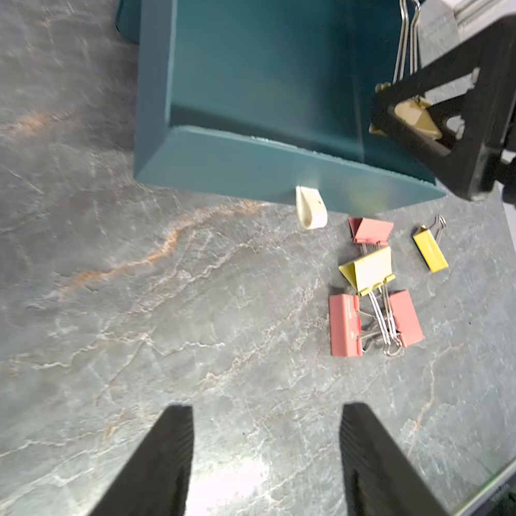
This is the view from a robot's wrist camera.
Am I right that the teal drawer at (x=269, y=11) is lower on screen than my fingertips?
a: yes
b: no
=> b: no
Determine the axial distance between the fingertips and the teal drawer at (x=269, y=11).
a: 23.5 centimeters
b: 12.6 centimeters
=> a: 23.5 centimeters
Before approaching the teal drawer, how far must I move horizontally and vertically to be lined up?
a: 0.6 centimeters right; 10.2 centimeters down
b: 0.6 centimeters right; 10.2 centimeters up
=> b: 0.6 centimeters right; 10.2 centimeters up
